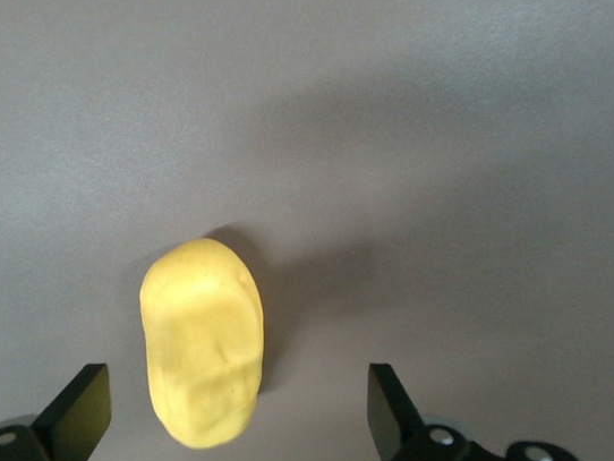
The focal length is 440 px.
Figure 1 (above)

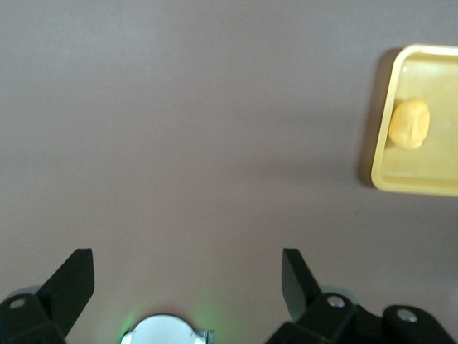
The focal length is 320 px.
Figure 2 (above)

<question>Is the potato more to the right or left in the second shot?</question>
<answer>right</answer>
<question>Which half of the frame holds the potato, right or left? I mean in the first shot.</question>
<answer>left</answer>
